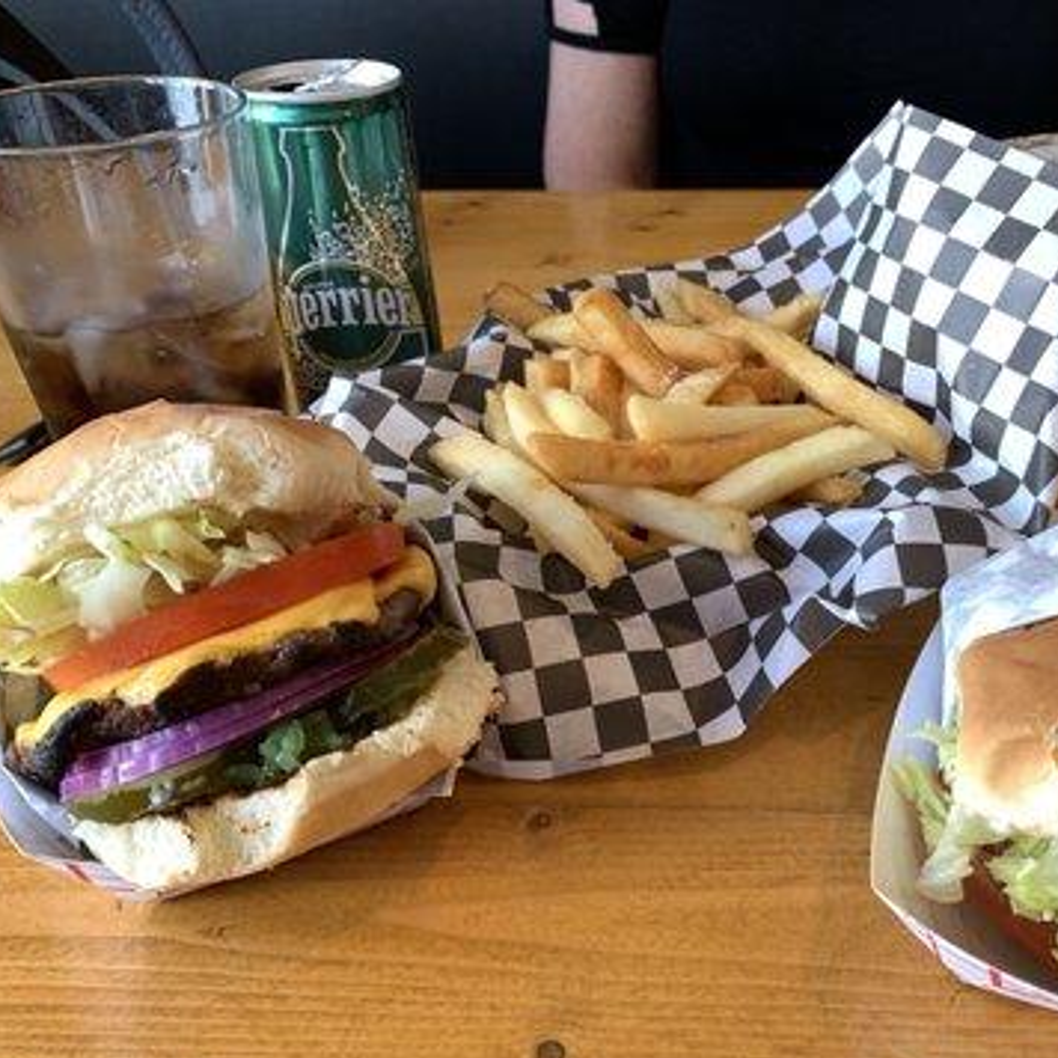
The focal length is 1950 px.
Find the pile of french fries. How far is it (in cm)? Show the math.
Location: (670, 423)
Opposite edges: (432, 453), (925, 423)
Apparent size = √((925 - 432)² + (453 - 423)²) = 494 px
Physical size ≈ 13.8 cm
Distance = focal length · physical size / apparent size = 1950 · 13.8 / 494 = 54.5 cm
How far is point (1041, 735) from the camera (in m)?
0.403
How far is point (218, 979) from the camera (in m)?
0.426
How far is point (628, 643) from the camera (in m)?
0.506
